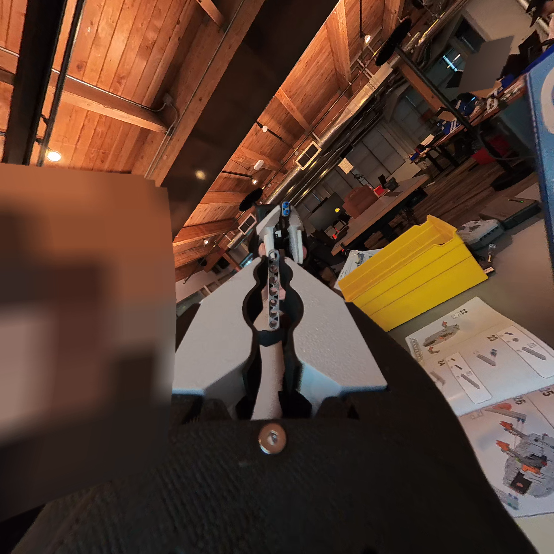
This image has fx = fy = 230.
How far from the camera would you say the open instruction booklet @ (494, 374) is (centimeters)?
23.5cm
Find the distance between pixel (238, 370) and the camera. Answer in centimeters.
6.9cm
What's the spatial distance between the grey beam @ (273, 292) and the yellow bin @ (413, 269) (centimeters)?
36.3cm
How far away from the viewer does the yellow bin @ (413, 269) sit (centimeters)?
40.8cm
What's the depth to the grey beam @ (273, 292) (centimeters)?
13.9cm
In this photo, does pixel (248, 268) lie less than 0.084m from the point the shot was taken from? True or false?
false
